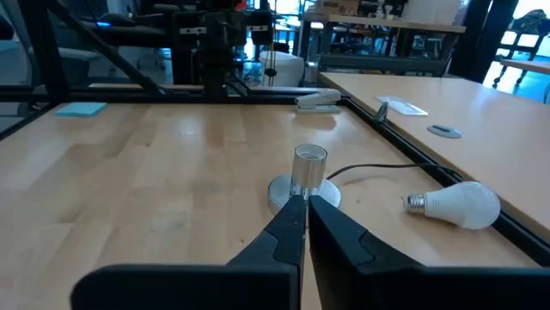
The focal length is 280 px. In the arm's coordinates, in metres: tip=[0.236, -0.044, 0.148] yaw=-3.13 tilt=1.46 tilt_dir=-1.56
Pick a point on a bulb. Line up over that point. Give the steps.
Bulb: at (454, 205)
Where the gripper would land: below the image
Error right in the image ~ 0.217 m
Error up in the image ~ 0.192 m
Image right, in the arm's axes = (cos(yaw), sin(yaw)) = (cos(-3.13), sin(-3.13)) = (-1.000, -0.012)
Image up, in the arm's axes = (-sin(yaw), cos(yaw)) = (0.012, -1.000)
Move = error right * image right + error up * image up = 0.217 * (-1.000, -0.012) + 0.192 * (0.012, -1.000) = (-0.215, -0.195) m
Goal = tip + move = (0.236, -0.044) + (-0.215, -0.195) = (0.021, -0.239) m
Distance to move = sqrt((-0.215)**2 + (-0.195)**2) = 0.290 m
Lined up before moving (within 0.02 m)? 0.290 >= 0.02, so no
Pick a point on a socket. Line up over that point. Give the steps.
Socket: at (307, 176)
Where the gripper would land: below the image
Error right in the image ~ 0.030 m
Error up in the image ~ 0.205 m
Image right, in the arm's axes = (cos(yaw), sin(yaw)) = (cos(-3.13), sin(-3.13)) = (-1.000, -0.012)
Image up, in the arm's axes = (-sin(yaw), cos(yaw)) = (0.012, -1.000)
Move = error right * image right + error up * image up = 0.030 * (-1.000, -0.012) + 0.205 * (0.012, -1.000) = (-0.028, -0.205) m
Goal = tip + move = (0.236, -0.044) + (-0.028, -0.205) = (0.208, -0.249) m
Distance to move = sqrt((-0.028)**2 + (-0.205)**2) = 0.207 m
Lined up before moving (within 0.02 m)? 0.207 >= 0.02, so no
